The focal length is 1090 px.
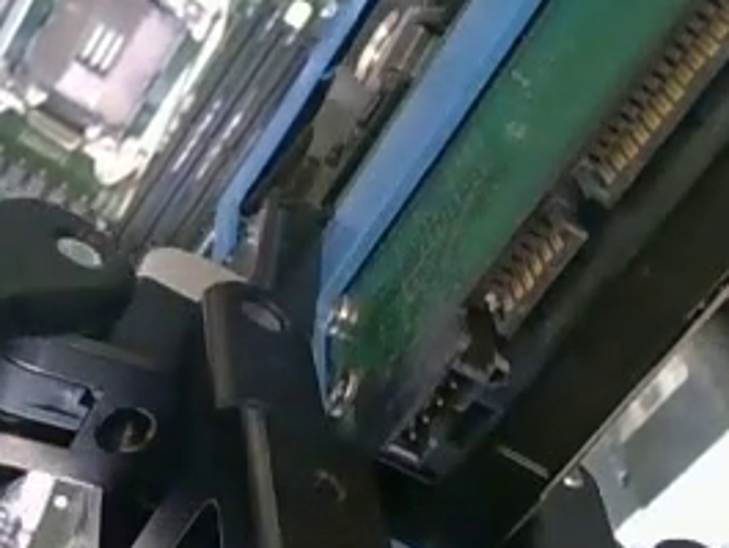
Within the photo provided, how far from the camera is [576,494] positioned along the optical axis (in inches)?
4.64

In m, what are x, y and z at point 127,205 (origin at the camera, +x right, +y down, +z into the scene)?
(-0.106, -0.030, 0.484)

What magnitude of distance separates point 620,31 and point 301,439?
0.05 meters

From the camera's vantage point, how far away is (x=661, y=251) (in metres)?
0.10

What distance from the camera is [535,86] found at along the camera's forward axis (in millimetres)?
114

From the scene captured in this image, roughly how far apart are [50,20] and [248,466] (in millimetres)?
399

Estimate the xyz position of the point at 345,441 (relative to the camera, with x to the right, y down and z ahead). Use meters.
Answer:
(-0.002, 0.015, 0.095)

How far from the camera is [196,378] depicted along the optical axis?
0.334 ft

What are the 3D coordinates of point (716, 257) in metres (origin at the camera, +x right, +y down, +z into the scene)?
(0.032, -0.001, 0.099)

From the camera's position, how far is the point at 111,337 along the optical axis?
0.334 ft

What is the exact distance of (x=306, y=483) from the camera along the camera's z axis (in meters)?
0.09

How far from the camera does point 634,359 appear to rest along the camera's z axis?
0.10 metres

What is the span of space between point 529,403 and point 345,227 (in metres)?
0.04

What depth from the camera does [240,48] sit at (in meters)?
0.45

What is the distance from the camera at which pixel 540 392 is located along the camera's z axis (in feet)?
0.35

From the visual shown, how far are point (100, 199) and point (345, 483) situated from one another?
0.41 metres

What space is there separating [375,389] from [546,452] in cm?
2.0
